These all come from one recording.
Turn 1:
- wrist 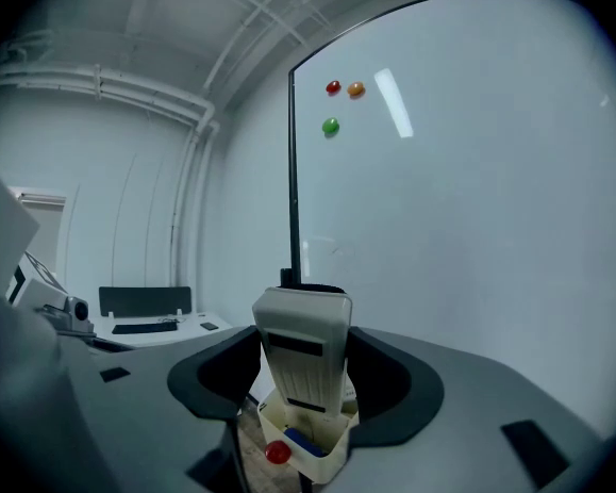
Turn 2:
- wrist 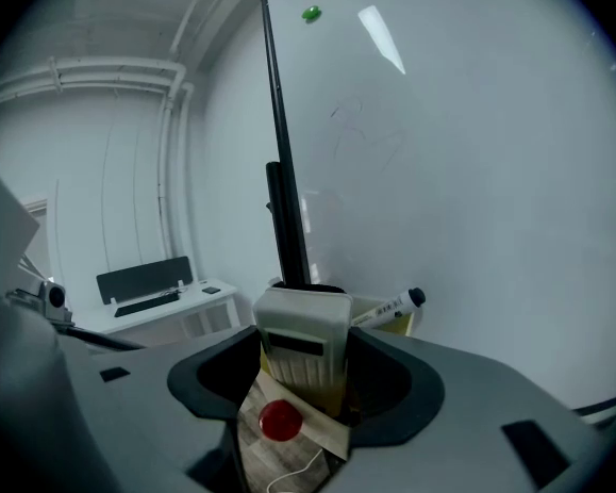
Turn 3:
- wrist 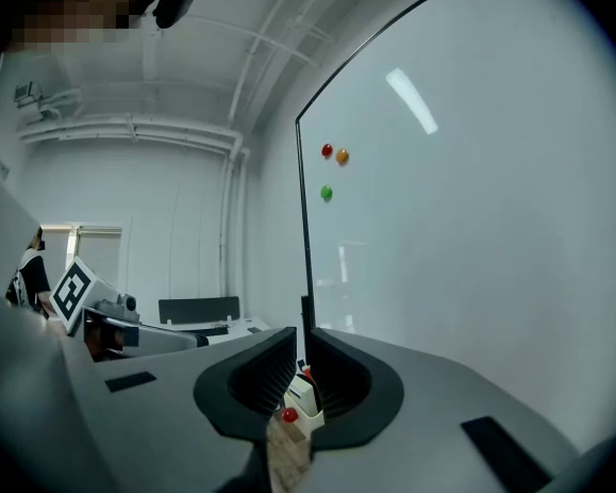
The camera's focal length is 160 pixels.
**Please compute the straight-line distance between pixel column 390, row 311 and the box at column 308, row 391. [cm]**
The distance separating pixel column 390, row 311 and the box at column 308, row 391 is roughly 19.7 cm.

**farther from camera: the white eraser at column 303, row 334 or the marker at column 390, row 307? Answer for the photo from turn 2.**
Between the white eraser at column 303, row 334 and the marker at column 390, row 307, the more distant from the lens is the marker.

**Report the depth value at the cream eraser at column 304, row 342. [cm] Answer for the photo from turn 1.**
The camera depth at the cream eraser at column 304, row 342 is 7.3 cm.

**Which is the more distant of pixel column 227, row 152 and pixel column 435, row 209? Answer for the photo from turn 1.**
In terms of distance to the camera, between pixel column 227, row 152 and pixel column 435, row 209 the larger belongs to pixel column 227, row 152.

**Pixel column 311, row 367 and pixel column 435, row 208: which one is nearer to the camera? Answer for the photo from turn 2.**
Of pixel column 435, row 208 and pixel column 311, row 367, the one nearer the lens is pixel column 311, row 367.

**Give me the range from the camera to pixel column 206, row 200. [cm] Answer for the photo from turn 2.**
The range from the camera to pixel column 206, row 200 is 136.4 cm.

